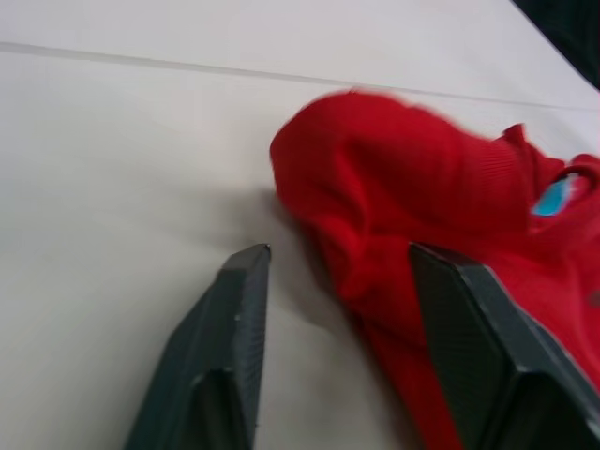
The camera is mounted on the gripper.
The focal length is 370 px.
(1) I'd like the distance from the camera to pixel <335, 210>. Roughly is fine. Tell me briefly.
Solution: Around 97 mm.
(2) More than 55 mm between the camera and the bunched red cloth at pixel <422, 187>? (Use "missing" if it's out of view.)
Solution: Yes.
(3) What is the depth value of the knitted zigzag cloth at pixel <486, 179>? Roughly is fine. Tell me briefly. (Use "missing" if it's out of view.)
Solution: missing
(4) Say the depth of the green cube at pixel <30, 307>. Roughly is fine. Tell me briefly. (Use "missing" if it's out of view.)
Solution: missing
